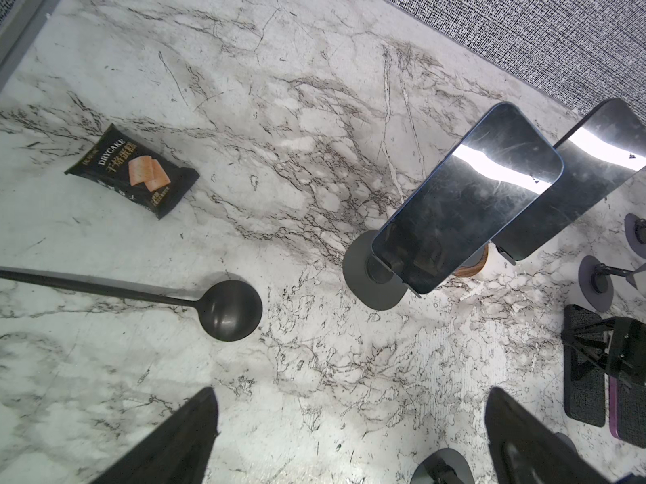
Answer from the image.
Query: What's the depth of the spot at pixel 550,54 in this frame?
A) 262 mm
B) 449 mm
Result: B
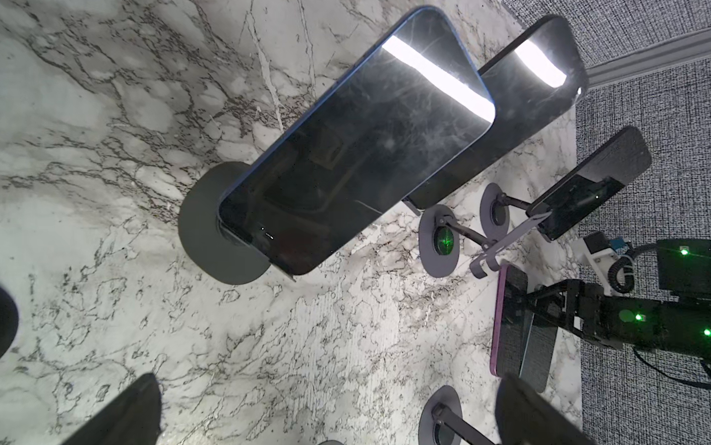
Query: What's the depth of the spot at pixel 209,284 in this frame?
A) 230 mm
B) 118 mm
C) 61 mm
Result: A
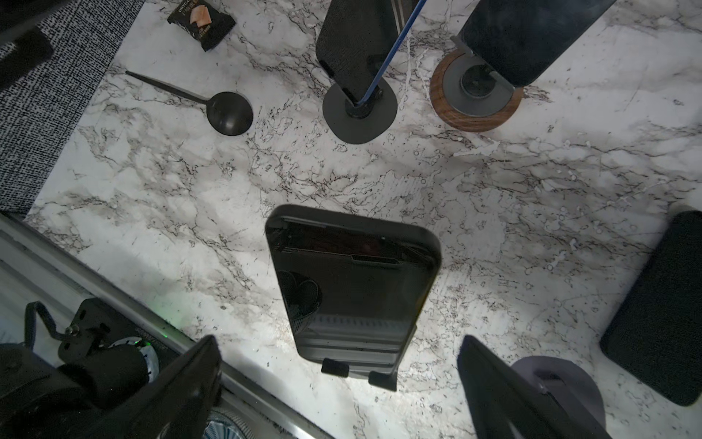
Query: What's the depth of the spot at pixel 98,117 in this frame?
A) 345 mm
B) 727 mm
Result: A
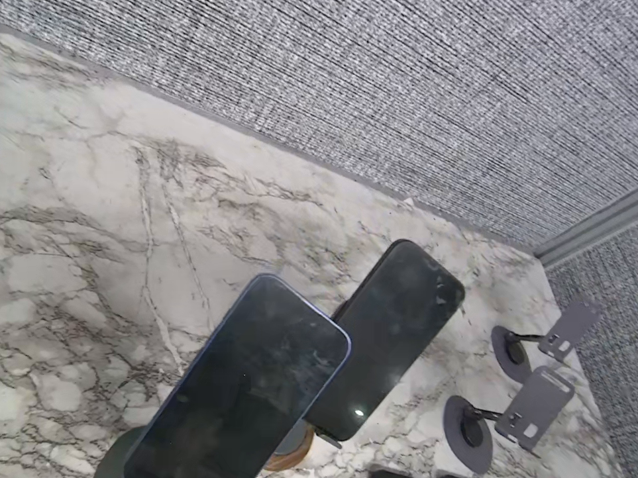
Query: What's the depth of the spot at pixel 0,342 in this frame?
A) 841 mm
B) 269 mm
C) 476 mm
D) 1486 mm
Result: B
